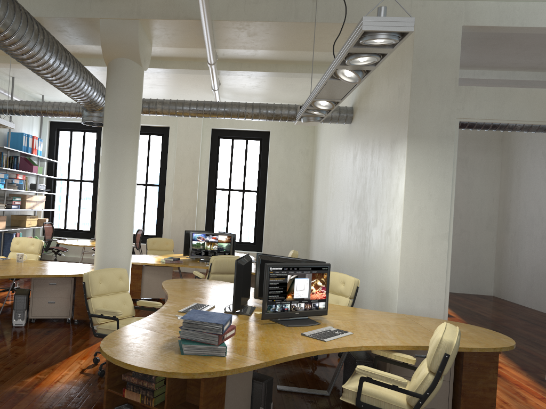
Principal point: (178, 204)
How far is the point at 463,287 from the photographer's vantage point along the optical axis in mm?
12128

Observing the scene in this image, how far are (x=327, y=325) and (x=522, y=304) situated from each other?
9204 mm

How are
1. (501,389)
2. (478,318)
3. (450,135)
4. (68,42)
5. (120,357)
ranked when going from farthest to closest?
(478,318)
(68,42)
(450,135)
(501,389)
(120,357)

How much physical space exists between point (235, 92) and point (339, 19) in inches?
198

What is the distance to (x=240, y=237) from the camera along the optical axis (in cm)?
1310

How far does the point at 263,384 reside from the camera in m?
3.71

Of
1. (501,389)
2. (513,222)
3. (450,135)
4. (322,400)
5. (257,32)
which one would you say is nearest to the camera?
(322,400)

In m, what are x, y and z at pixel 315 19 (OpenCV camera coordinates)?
(1.67, -2.25, 5.75)

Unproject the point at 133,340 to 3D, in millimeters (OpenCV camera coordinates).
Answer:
(-332, 1005, 3489)

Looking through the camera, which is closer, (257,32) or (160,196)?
(257,32)

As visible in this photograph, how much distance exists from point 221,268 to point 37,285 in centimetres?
277

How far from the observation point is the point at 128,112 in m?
6.44

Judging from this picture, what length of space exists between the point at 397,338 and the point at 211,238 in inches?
199

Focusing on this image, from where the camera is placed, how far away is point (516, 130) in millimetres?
8300

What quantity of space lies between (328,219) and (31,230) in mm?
7985

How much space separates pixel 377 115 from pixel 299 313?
392 cm

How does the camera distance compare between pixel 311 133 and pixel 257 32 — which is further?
pixel 311 133

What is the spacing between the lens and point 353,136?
330 inches

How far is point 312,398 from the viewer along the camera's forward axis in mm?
4516

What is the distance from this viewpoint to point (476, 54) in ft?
24.3

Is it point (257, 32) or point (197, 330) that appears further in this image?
point (257, 32)

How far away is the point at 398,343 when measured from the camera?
391 cm

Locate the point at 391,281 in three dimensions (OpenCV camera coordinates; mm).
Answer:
(2680, 978, 5962)
